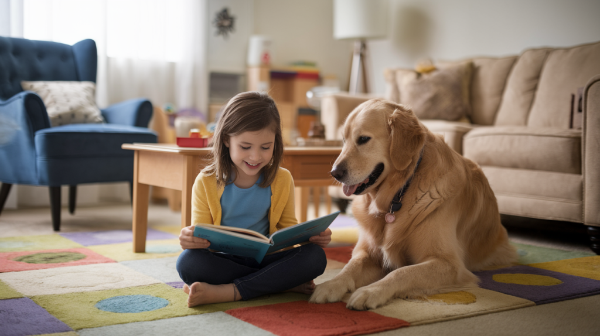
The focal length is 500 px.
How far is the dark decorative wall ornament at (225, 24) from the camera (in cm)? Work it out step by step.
Opposite edges: (226, 7), (225, 38)
Real size ≈ 30.5 cm
Size in the image = √((226 − 225)² + (38 − 7)²) = 31 px
Depth = focal length × real size ÷ size in the image = 500 × 30.5 ÷ 31 = 491.9 cm
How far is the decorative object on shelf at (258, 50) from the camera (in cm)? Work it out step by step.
Opposite edges: (259, 34), (259, 66)
Real size ≈ 30.4 cm
Size in the image = 66 − 34 = 32 px
Depth = focal length × real size ÷ size in the image = 500 × 30.4 ÷ 32 = 475.0 cm
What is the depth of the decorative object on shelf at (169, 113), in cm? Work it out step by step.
Opposite edges: (164, 104), (174, 125)
Real size ≈ 19.3 cm
Size in the image = √((174 − 164)² + (125 − 104)²) = 23 px
Depth = focal length × real size ÷ size in the image = 500 × 19.3 ÷ 23 = 419.6 cm
